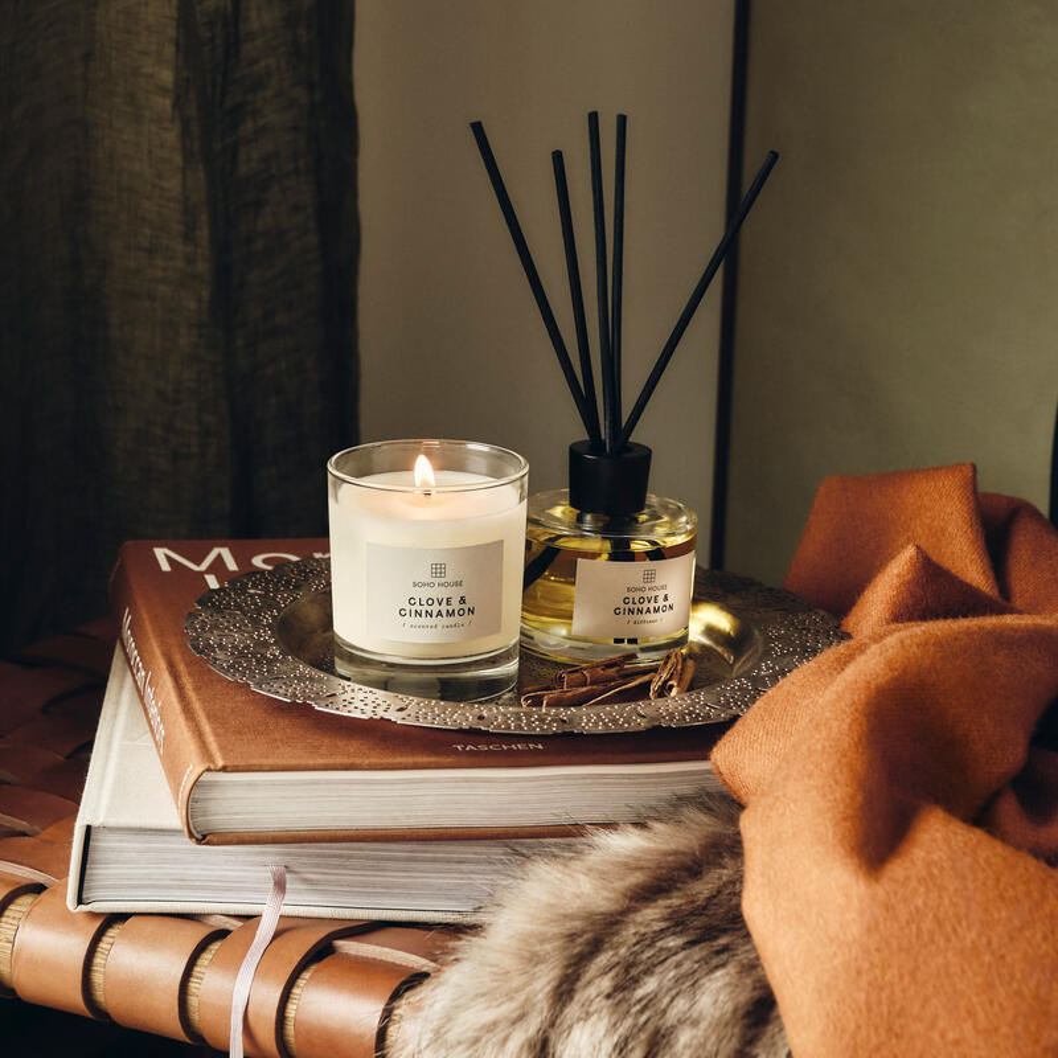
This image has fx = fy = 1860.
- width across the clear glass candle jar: 0.07 meters
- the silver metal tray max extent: 0.27 meters
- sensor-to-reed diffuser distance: 0.77 meters
